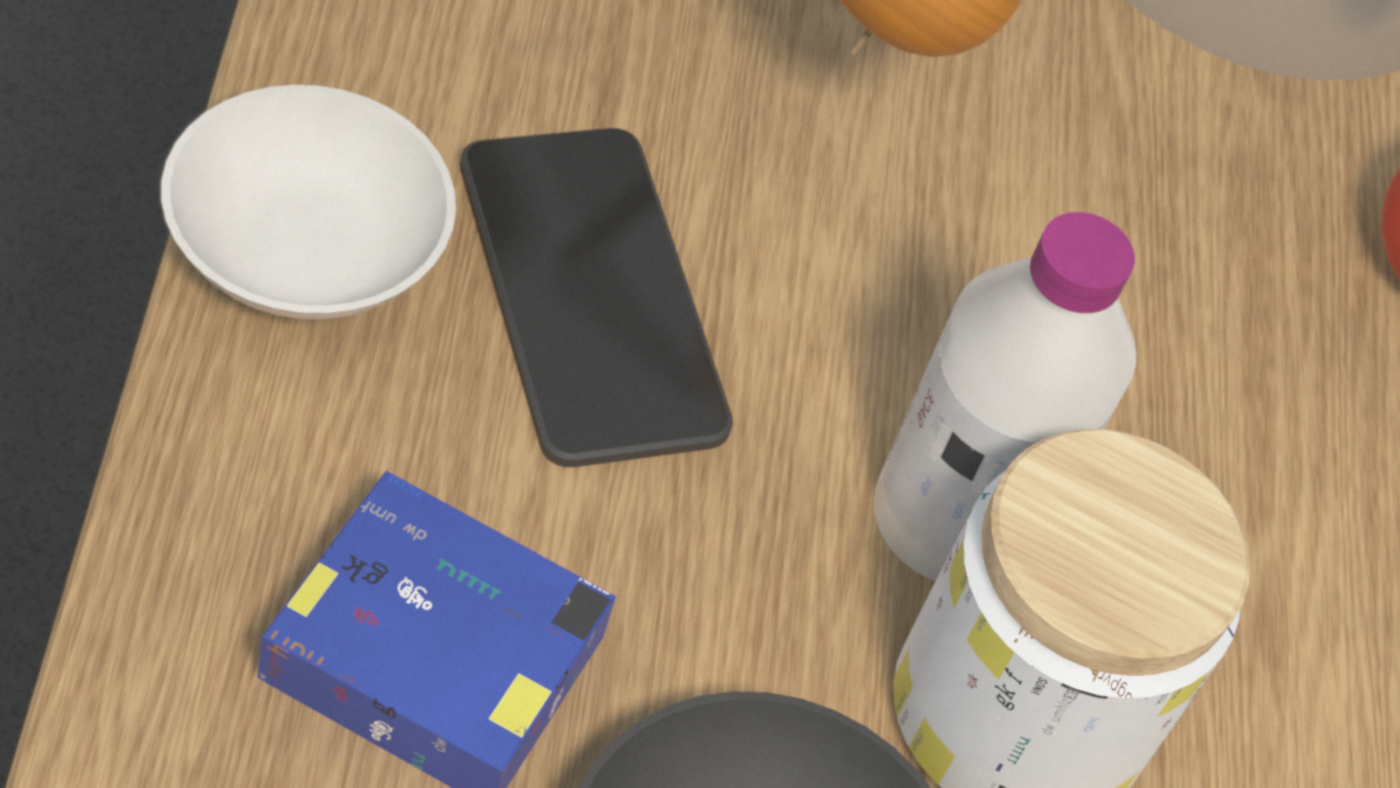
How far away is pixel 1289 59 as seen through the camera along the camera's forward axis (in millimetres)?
1085

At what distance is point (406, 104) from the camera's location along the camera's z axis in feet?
3.267

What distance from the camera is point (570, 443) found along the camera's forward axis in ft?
2.988

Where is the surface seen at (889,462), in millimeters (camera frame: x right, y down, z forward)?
(66, 24, 913)

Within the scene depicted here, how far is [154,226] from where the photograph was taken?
5.592 feet

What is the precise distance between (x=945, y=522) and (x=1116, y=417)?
0.378 ft

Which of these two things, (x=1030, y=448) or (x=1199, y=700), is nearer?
(x=1030, y=448)

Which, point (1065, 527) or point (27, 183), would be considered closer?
point (1065, 527)

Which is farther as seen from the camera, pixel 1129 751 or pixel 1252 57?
pixel 1252 57

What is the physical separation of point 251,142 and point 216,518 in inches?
6.00

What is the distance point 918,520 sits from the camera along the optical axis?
898 millimetres

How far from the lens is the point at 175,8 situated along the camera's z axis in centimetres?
181.4

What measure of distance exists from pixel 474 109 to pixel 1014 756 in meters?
0.337

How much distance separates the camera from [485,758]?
0.812m

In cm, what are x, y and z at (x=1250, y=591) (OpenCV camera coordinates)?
(19.7, 7.1, 93.9)

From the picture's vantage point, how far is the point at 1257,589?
940mm

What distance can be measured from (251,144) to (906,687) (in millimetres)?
309

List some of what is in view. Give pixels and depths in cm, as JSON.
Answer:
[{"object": "bowl", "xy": [308, 201], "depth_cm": 95.5}, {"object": "bottle", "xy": [1009, 381], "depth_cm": 82.9}]
